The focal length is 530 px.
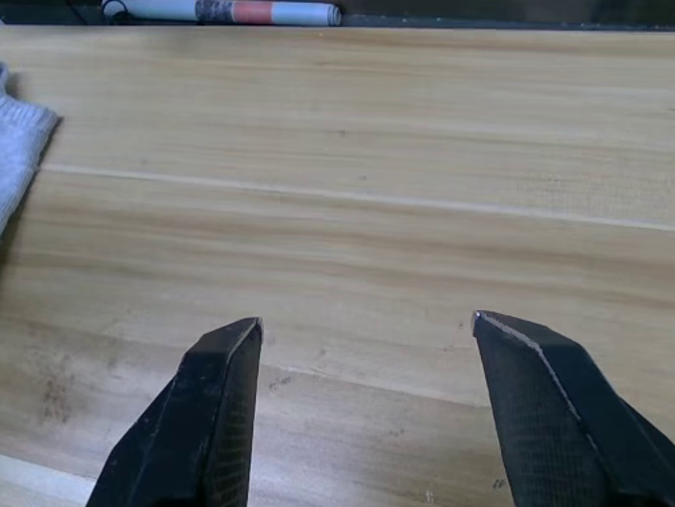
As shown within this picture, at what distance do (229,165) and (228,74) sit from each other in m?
0.060

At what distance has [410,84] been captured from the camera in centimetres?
25.8

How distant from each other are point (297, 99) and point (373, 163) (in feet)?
0.191

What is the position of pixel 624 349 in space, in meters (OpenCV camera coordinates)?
(0.101, 0.034, 0.188)

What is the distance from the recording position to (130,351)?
8.51 inches

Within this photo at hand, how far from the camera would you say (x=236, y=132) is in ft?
0.867

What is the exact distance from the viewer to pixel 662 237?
0.662ft

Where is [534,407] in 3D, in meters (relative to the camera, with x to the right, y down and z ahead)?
(0.027, 0.022, 0.074)

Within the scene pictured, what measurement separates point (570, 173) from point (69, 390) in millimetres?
224

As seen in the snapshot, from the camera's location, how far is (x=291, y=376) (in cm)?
19.7

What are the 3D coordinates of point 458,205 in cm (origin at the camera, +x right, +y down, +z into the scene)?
(5.0, -1.9, 22.3)

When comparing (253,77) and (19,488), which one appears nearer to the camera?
(19,488)

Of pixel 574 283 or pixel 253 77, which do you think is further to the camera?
pixel 253 77

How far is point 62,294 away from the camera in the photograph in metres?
0.235

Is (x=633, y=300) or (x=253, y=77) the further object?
(x=253, y=77)

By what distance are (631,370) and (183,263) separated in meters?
0.180

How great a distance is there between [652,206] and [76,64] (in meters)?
0.310

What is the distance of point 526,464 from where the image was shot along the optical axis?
7.6cm

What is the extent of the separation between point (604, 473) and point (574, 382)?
13 mm

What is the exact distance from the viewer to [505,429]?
3.37 inches

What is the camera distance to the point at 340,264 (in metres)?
0.218
